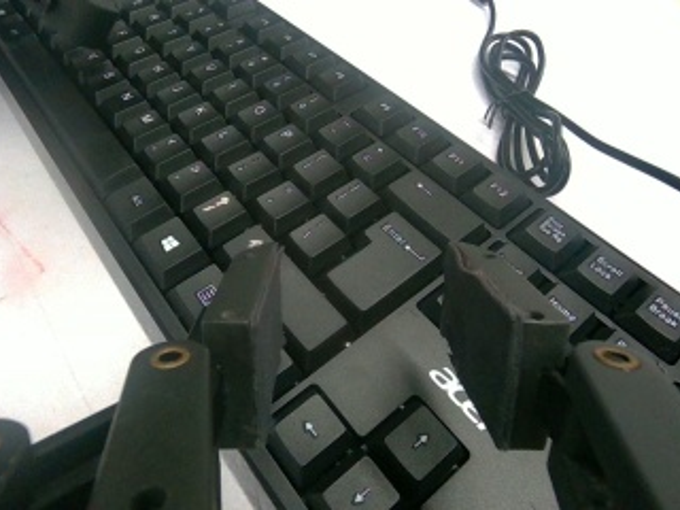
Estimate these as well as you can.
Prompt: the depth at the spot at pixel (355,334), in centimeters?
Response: 13.3

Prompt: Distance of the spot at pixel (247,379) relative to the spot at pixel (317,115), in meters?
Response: 0.130

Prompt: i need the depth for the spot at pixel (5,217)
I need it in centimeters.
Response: 17.2

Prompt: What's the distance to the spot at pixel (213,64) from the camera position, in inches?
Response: 7.8

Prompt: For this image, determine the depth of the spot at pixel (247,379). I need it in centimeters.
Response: 7.2

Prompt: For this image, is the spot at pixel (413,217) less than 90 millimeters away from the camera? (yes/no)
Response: No.

